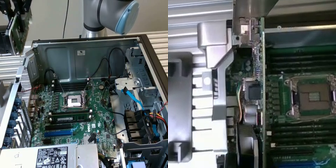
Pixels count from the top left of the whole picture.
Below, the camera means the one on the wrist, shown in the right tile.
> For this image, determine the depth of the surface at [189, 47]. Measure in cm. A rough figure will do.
44 cm
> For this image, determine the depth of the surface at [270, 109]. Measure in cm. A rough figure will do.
42 cm
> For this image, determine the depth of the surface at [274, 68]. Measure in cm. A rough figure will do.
42 cm
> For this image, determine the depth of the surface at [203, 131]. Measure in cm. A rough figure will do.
43 cm
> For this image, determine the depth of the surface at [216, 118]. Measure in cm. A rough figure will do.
27 cm
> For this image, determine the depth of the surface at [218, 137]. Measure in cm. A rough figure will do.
26 cm
